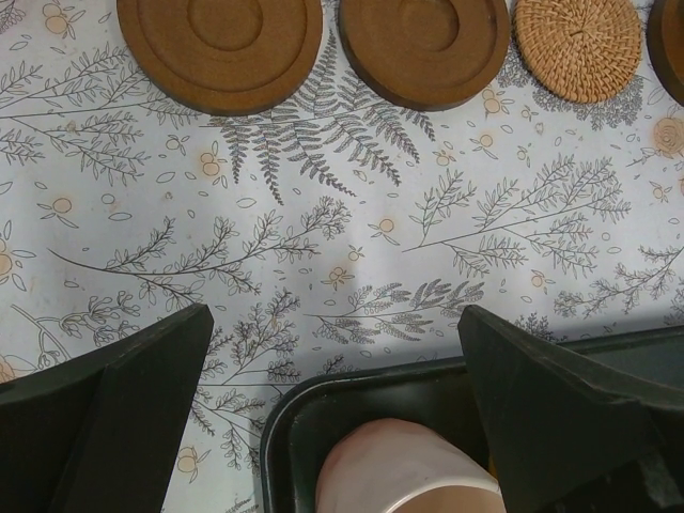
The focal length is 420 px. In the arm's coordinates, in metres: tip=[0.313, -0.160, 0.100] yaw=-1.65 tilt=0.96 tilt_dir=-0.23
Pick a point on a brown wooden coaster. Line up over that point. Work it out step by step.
Brown wooden coaster: pixel (229, 58)
Where the gripper would land: (303, 306)
Gap right in the picture: about -0.043 m
Gap up in the picture: about 0.137 m
Picture right, in the arm's axes = (cos(yaw), sin(yaw)) = (cos(-1.65), sin(-1.65)) = (-0.079, -0.997)
Picture up, in the arm's axes = (-sin(yaw), cos(yaw)) = (0.997, -0.079)
Move = gap right * picture right + gap up * picture up = -0.043 * (-0.079, -0.997) + 0.137 * (0.997, -0.079) = (0.140, 0.032) m
New position = tip + move = (0.313, -0.160) + (0.140, 0.032) = (0.453, -0.128) m
Distance to move = sqrt(0.140^2 + 0.032^2) = 0.144 m
Lined up to begin with (within 0.02 m)? 0.144 >= 0.02, so no
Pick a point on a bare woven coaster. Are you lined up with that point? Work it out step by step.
Bare woven coaster: pixel (580, 45)
Where the gripper would land: (303, 306)
Gap right in the picture: about 0.186 m
Gap up in the picture: about 0.175 m
Picture right, in the arm's axes = (cos(yaw), sin(yaw)) = (cos(-1.65), sin(-1.65)) = (-0.079, -0.997)
Picture up, in the arm's axes = (-sin(yaw), cos(yaw)) = (0.997, -0.079)
Move = gap right * picture right + gap up * picture up = 0.186 * (-0.079, -0.997) + 0.175 * (0.997, -0.079) = (0.160, -0.199) m
New position = tip + move = (0.313, -0.160) + (0.160, -0.199) = (0.473, -0.359) m
Distance to move = sqrt(0.160^2 + (-0.199)^2) = 0.255 m
Lined up (within 0.02 m)? 0.255 >= 0.02, so no
